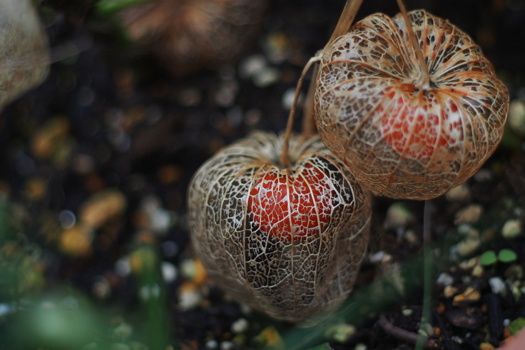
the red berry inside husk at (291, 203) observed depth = 12.9 centimeters
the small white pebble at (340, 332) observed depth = 14.9 centimeters
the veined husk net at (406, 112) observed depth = 11.4 centimeters
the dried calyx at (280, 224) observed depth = 12.9 centimeters
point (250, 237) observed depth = 13.2 centimeters
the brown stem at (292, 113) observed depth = 13.4 centimeters
